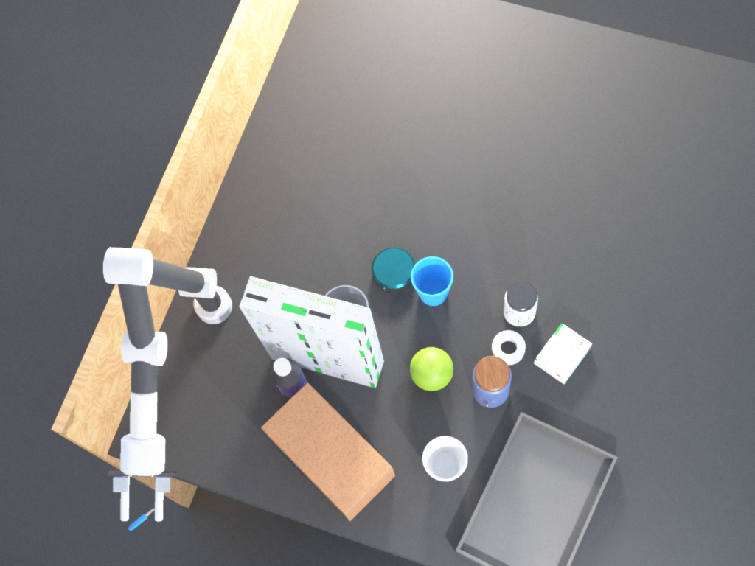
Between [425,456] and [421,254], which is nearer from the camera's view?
[425,456]

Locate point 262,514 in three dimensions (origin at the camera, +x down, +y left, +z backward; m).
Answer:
(0.565, 0.281, -2.668)

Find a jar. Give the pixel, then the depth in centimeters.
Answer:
(491,381), 192.5 centimeters

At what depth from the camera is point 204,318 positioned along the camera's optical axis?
6.912 ft

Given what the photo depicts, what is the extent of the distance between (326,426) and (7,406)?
121.6 centimetres

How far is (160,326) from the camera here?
7.024 ft

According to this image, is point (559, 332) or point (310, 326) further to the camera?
point (559, 332)

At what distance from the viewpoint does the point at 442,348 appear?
2084mm

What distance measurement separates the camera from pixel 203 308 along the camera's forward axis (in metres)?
2.093

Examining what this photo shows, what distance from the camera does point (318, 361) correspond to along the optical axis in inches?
78.71

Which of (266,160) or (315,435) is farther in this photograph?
(266,160)

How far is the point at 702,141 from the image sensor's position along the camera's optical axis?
218.6 centimetres

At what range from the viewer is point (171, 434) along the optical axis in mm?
2068

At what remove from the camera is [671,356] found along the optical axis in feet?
6.710

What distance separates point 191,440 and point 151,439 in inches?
12.93

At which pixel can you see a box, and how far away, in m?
(329, 451), 1.935 m

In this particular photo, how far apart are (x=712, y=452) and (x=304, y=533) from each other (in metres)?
1.070

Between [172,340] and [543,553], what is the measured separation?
0.808 m

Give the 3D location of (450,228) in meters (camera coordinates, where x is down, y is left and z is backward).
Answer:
(-0.109, -0.145, -2.165)
